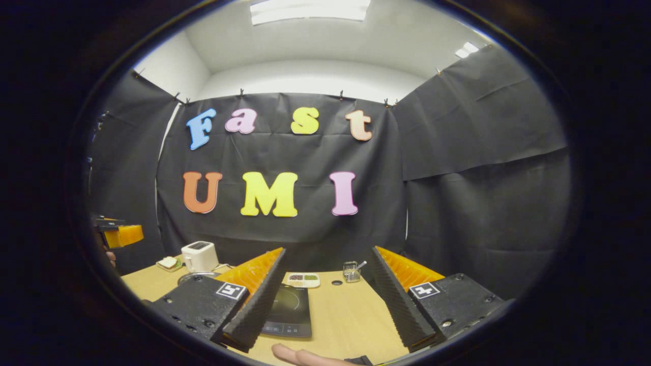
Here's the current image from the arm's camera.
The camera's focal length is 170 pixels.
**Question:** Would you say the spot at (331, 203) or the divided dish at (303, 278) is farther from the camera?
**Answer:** The spot at (331, 203)

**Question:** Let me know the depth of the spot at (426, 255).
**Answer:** 0.757 meters

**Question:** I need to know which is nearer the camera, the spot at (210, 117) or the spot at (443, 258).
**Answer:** The spot at (443, 258)

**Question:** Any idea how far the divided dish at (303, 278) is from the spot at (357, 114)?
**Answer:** 1.338 meters

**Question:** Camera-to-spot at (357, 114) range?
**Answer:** 1.185 meters

